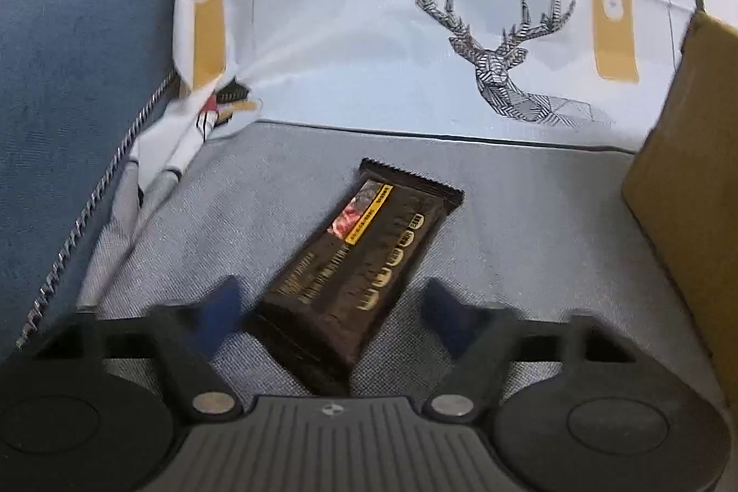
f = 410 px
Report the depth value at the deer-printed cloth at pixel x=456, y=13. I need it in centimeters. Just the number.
34.3
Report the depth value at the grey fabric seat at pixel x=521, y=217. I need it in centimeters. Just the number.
20.1
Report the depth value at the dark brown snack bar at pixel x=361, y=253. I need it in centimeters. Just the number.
16.4
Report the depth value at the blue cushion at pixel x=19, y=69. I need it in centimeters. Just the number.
10.9
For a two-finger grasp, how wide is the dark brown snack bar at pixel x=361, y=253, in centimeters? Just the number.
4.5
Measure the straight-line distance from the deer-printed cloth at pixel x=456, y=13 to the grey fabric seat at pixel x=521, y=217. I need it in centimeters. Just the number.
22.8
